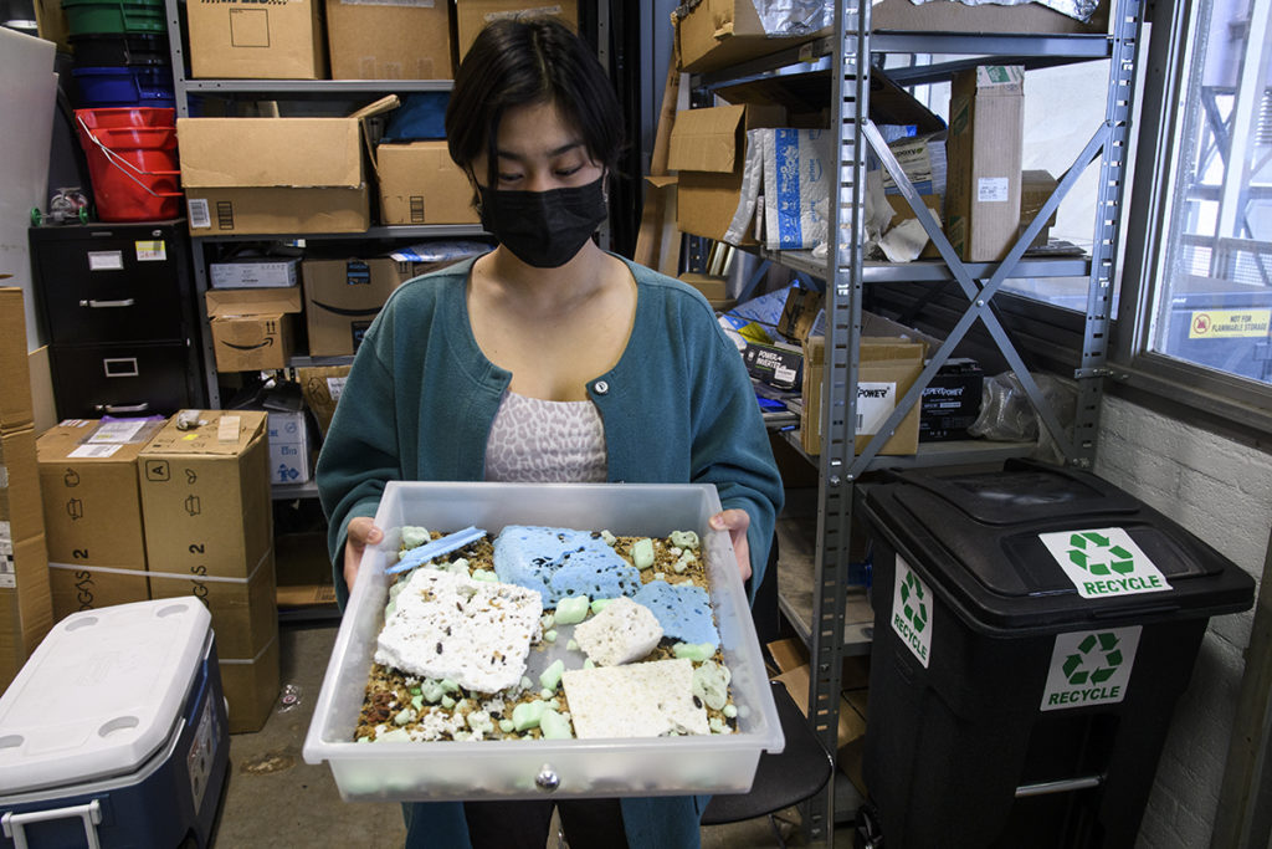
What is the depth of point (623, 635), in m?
0.96
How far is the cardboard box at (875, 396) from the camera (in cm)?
193.9
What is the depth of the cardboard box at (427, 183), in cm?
288.9
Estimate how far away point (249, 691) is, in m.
2.60
